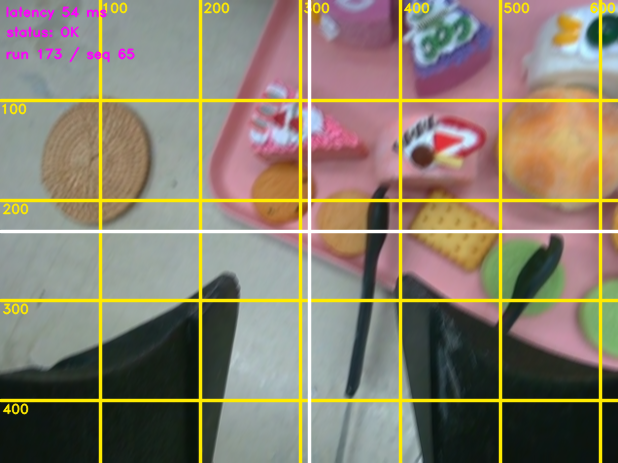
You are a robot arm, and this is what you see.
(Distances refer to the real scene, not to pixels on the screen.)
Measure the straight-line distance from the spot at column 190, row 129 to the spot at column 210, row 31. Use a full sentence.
The segment joining the spot at column 190, row 129 and the spot at column 210, row 31 has a length of 7.5 centimetres.
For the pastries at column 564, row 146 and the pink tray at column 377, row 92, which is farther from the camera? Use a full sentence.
Of the pair the pastries at column 564, row 146 and the pink tray at column 377, row 92, the one farther out is the pink tray.
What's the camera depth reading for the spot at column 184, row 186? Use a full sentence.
Seen from the camera, the spot at column 184, row 186 lies at a depth of 31.5 centimetres.
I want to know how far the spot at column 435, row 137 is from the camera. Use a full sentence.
From the viewpoint of this photo, the spot at column 435, row 137 is 21.4 centimetres away.
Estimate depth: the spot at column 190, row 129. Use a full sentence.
The spot at column 190, row 129 lies at roughly 31.6 centimetres from the camera.
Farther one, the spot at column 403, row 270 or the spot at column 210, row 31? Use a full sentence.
Of the spot at column 403, row 270 and the spot at column 210, row 31, the one sitting further away is the spot at column 210, row 31.
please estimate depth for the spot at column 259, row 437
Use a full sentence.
Seen from the camera, the spot at column 259, row 437 lies at a depth of 28.7 centimetres.
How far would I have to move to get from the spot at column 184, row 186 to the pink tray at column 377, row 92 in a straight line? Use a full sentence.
From the spot at column 184, row 186 to the pink tray at column 377, row 92 it is 15.4 centimetres.
